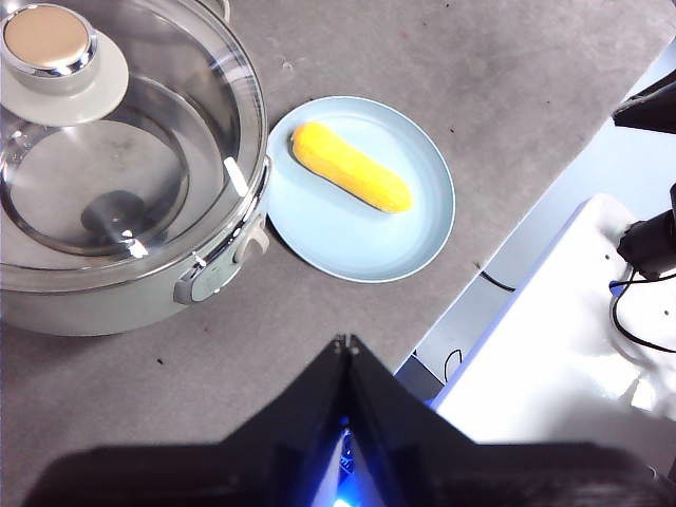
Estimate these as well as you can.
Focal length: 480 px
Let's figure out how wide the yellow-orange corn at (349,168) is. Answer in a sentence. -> The width of the yellow-orange corn at (349,168) is 4 centimeters.
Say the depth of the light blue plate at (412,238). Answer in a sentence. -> From where the picture was taken, the light blue plate at (412,238) is about 48 centimeters away.
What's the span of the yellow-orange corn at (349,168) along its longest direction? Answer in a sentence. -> A ruler laid along the yellow-orange corn at (349,168) would read about 14 centimeters.
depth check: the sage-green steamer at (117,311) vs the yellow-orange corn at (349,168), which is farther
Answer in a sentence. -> For the sage-green steamer at (117,311) versus the yellow-orange corn at (349,168), the deeper object is the yellow-orange corn.
